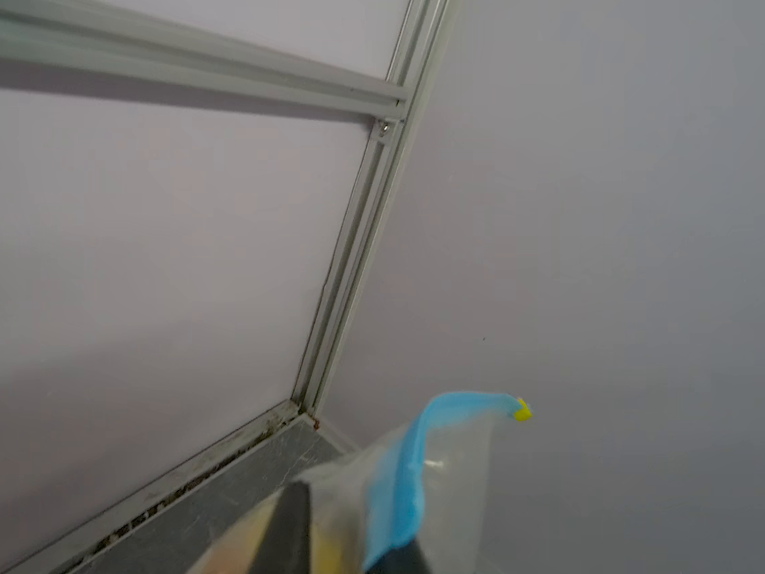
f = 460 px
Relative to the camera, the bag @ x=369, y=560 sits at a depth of 73 millimeters.
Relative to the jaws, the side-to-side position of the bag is 7 millimeters to the right.
